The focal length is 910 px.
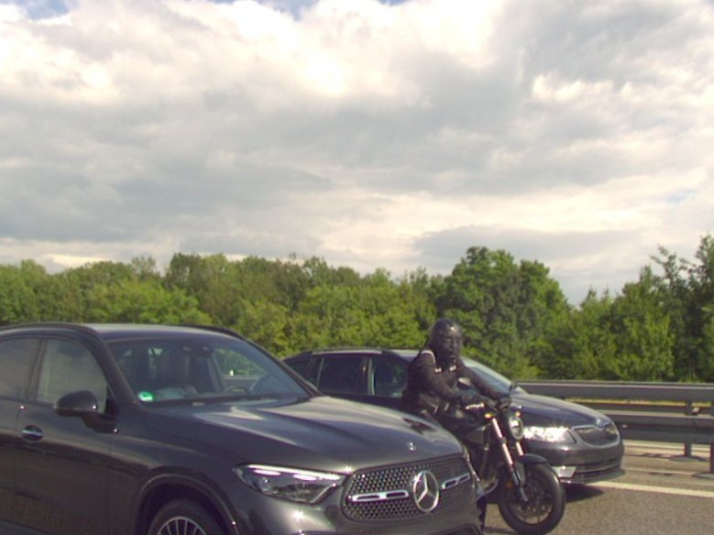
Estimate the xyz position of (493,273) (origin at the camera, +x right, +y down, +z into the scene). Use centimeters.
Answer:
(1089, 56, 7276)

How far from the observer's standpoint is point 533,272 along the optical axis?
236 ft

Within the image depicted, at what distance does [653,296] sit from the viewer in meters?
65.4

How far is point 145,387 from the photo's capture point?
6.88m

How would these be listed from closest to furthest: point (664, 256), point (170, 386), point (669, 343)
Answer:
point (170, 386) < point (669, 343) < point (664, 256)

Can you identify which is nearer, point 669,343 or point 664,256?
point 669,343

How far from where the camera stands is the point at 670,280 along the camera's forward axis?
58.8 m

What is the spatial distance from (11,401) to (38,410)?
959mm

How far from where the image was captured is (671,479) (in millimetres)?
10043

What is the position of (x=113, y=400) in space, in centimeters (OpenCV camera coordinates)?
(-173, 93, 646)

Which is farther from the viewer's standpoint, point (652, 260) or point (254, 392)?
point (652, 260)

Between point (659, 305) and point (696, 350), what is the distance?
31.9ft

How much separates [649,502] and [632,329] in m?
50.2

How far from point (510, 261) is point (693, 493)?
220 feet

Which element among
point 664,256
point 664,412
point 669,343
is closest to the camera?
point 664,412

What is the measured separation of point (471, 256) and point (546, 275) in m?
6.41

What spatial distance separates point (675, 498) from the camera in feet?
28.5

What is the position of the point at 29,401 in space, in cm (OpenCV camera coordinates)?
(-226, 91, 627)

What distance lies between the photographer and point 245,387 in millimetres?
6559

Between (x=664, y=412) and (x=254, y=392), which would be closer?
(x=254, y=392)

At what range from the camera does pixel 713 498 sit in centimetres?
857

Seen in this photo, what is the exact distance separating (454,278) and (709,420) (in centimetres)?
6051

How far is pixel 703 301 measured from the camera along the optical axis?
58.0 meters
